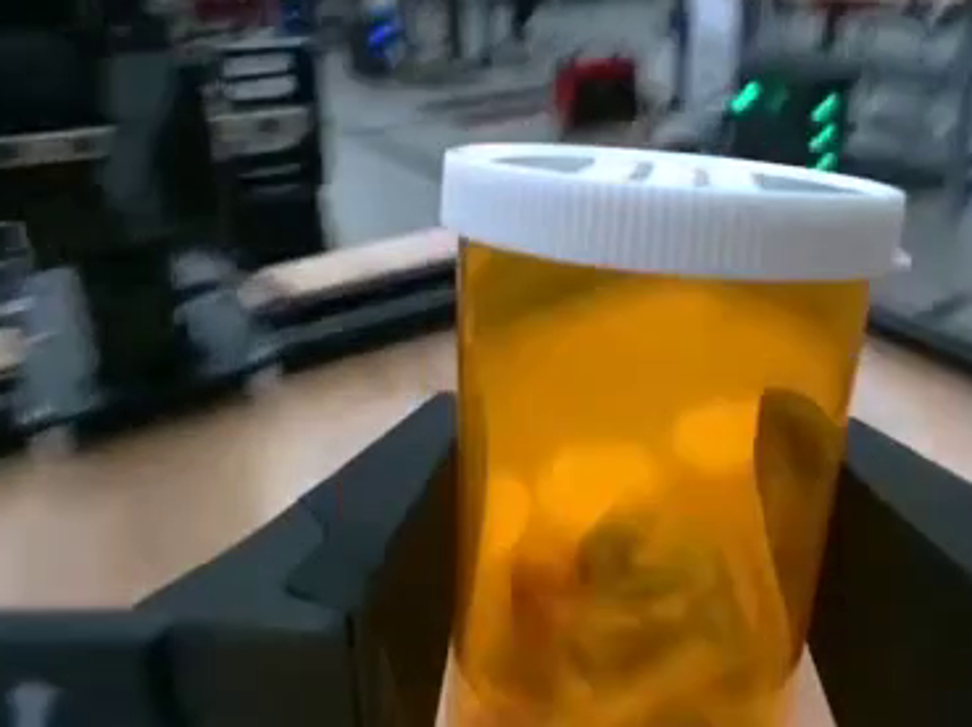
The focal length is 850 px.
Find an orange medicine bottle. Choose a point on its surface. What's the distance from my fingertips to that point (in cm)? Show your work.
Where the fingertips would meet: at (631, 423), depth ≈ 10.9 cm
Orange medicine bottle: at (659, 451), depth ≈ 7.5 cm
Forward = object depth - fingertip depth = 7.5 - 10.9 = -3.4 cm
Right of the fingertips ≈ -0.1 cm
Down from the fingertips ≈ -0.3 cm
Distance = √(forward² + right² + down²) = √((-3.4)² + (-0.1)² + (-0.3)²) = 3.4 cm
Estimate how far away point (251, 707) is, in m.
0.04
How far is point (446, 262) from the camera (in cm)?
61.5
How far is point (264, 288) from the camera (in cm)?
55.0
